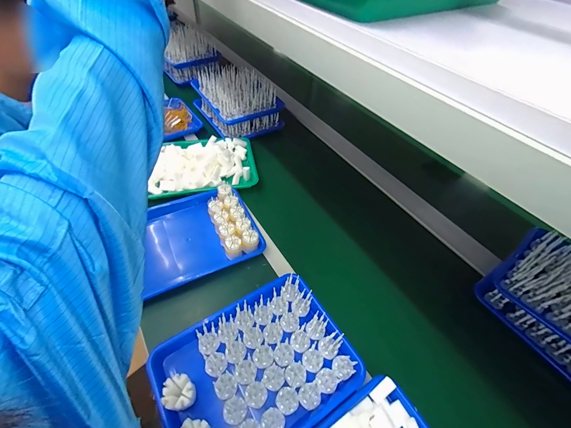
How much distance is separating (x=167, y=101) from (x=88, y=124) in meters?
0.981

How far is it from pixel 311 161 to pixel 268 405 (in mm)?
915

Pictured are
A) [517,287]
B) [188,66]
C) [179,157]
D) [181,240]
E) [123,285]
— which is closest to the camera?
[123,285]

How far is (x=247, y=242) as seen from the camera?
0.625 metres

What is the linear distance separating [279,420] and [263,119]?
87.9cm

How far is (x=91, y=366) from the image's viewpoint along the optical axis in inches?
7.43

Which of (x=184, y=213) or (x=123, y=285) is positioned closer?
(x=123, y=285)

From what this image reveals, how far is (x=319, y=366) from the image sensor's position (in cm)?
49.1

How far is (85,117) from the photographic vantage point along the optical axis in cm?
20.6

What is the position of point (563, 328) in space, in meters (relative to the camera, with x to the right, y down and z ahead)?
(0.513, 0.212, 0.496)

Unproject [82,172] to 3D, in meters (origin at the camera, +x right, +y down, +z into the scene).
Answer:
(-0.145, -0.029, 0.192)

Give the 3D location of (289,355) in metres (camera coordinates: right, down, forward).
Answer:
(0.008, 0.264, 0.502)

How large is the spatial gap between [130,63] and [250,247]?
449mm

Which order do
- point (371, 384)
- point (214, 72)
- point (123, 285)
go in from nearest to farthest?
1. point (123, 285)
2. point (371, 384)
3. point (214, 72)

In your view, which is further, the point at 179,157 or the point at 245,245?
the point at 179,157

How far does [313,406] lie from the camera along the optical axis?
45.8 centimetres

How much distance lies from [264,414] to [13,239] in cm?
44.9

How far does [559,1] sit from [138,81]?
56.5 cm

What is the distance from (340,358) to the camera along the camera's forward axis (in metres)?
0.502

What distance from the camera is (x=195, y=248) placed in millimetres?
663

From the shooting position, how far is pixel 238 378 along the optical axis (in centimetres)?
47.3

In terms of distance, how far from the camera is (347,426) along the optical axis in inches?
17.01

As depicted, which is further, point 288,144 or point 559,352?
point 288,144
